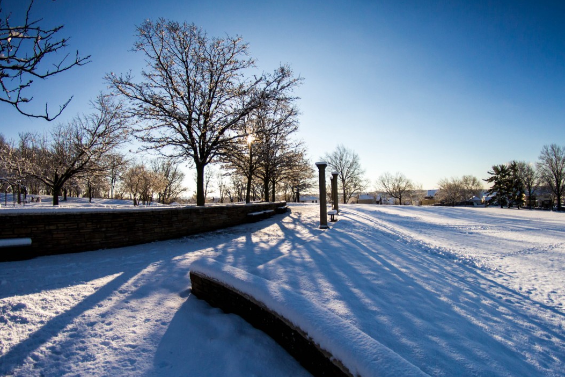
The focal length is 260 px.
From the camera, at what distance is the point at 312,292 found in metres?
3.95

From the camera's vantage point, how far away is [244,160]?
43.2 ft

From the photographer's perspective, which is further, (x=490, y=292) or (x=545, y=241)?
(x=545, y=241)

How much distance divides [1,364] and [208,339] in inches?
69.0

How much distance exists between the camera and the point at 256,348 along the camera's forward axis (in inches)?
109

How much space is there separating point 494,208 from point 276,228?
3156cm

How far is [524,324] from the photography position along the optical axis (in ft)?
12.4

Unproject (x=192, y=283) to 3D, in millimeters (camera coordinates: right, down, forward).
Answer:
(-1378, 1466, 4207)

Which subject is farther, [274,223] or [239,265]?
[274,223]

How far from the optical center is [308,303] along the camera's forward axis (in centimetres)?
268

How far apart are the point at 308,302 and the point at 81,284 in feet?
13.1

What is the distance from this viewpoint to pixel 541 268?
6.78 m

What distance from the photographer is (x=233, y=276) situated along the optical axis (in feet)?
11.4

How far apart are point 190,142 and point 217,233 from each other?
4.93 m

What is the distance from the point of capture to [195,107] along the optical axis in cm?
1232

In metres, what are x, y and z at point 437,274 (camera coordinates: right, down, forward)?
(3.49, 1.93, 5.71)

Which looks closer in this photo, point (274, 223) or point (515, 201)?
point (274, 223)

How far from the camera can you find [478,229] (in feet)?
46.8

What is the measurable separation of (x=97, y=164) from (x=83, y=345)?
18.6m

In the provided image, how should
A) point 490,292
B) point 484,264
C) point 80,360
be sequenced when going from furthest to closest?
point 484,264
point 490,292
point 80,360

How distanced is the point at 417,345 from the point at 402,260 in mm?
4035

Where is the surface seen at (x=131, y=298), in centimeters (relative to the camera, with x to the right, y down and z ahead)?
(-217, 159, 401)

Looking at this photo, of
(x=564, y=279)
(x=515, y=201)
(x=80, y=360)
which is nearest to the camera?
(x=80, y=360)
